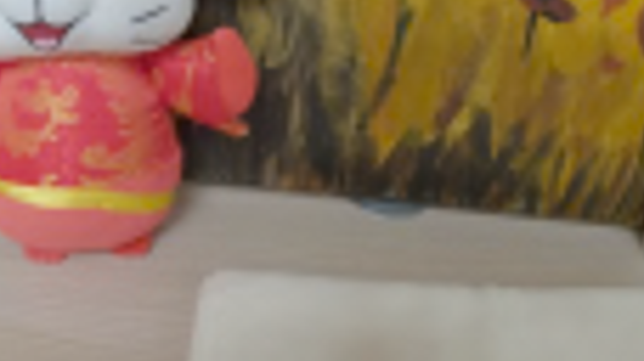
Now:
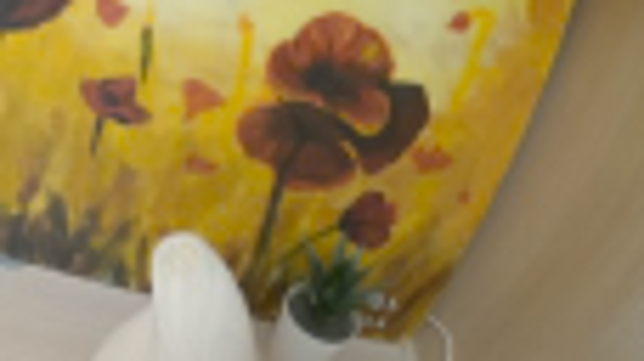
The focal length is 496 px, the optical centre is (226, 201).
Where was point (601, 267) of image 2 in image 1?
out of view
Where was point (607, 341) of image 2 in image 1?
out of view
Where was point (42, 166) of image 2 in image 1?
[469, 76]
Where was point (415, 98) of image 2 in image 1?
out of view
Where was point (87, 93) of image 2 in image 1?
out of view
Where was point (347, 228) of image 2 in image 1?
out of view
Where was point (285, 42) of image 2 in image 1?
out of view
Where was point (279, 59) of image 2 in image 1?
out of view
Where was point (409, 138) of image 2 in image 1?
out of view
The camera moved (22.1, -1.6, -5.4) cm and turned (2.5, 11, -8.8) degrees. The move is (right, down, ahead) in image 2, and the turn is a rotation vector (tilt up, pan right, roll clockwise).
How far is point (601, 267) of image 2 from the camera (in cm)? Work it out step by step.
In image 1: out of view, so can't triangulate
Estimated depth ≈ 23.3 cm
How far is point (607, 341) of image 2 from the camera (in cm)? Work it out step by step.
In image 1: out of view, so can't triangulate
Estimated depth ≈ 21.3 cm
